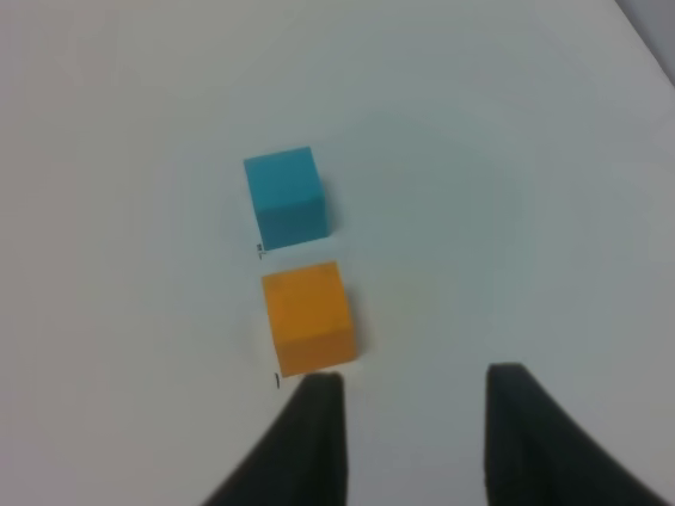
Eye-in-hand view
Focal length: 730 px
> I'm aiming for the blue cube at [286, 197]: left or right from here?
left
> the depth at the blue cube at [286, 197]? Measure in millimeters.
~416 millimeters
